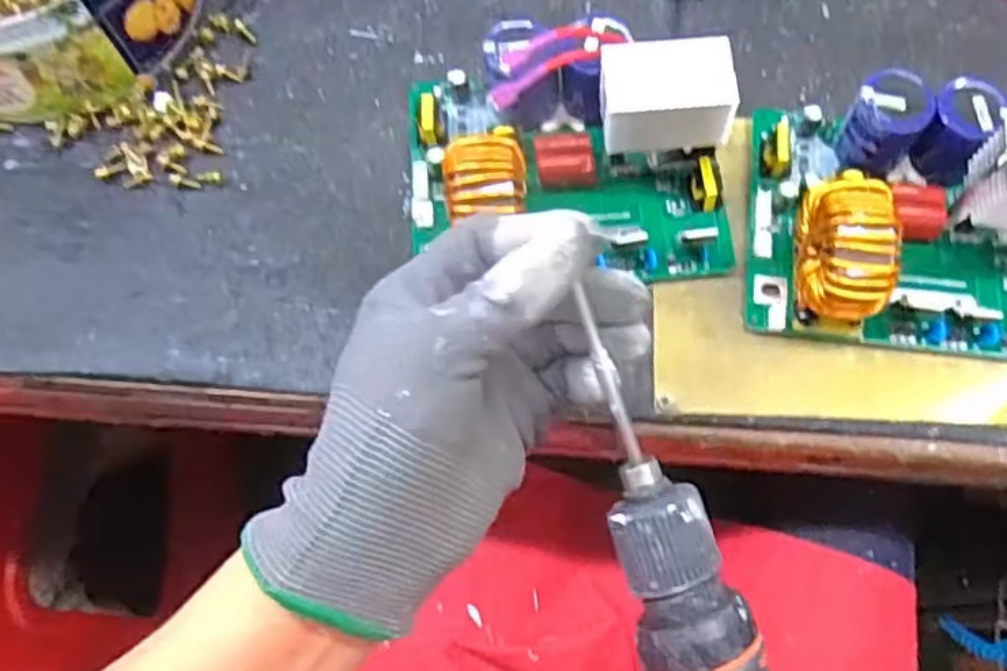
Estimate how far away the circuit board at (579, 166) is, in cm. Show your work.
Edge pixels: (410, 148), (717, 148)
True size ≈ 14.0 cm
Size in the image = 717 - 410 = 307 px
Focal length ≈ 810 px
Depth = focal length * true size / size in the image = 810 * 14.0 / 307 = 36.9 cm
